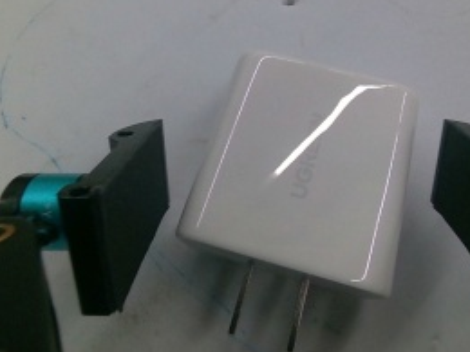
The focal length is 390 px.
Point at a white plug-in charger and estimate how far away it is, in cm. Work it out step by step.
Pixel: (302, 172)
Edges: (195, 182), (398, 228)
Span in the image = √((398 − 195)² + (228 − 182)²) = 208 px
Real span ≈ 4.5 cm
Distance = focal length × real span / span in the image = 390 × 4.5 / 208 = 8.4 cm
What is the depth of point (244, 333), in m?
0.10
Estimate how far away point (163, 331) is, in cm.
9.8
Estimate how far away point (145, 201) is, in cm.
8.2
